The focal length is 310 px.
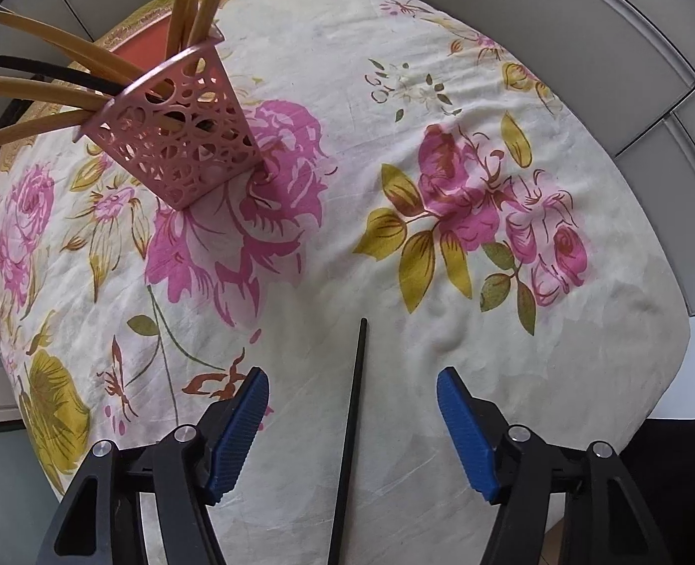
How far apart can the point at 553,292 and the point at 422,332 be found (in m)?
0.09

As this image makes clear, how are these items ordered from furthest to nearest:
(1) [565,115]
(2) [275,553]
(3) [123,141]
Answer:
(1) [565,115]
(2) [275,553]
(3) [123,141]

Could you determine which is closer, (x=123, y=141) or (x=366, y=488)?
(x=123, y=141)

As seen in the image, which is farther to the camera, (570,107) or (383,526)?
(570,107)

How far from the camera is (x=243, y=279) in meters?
0.17

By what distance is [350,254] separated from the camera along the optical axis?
0.559ft

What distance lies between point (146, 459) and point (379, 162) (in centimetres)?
18.8

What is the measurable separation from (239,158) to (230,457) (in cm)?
16.3

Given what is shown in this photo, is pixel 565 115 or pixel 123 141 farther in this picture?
pixel 565 115

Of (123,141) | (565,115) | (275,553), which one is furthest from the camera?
(565,115)

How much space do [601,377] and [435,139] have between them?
0.649 feet

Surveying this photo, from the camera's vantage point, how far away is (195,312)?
0.17 meters

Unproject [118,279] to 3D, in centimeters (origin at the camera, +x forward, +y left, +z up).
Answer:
(17.1, 15.9, 0.4)

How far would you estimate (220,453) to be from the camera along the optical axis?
0.07 meters

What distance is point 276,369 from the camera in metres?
0.16

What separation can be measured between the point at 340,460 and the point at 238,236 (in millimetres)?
140

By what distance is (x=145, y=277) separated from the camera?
0.17m

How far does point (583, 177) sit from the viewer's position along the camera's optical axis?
0.581 feet

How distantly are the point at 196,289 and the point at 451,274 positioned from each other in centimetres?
14.8

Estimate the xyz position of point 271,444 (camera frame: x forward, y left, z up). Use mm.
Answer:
(149, 42, -88)

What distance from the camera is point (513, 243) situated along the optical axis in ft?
0.56

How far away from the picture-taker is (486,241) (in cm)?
17.0

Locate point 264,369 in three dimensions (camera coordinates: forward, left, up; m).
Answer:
(0.158, 0.045, -0.046)
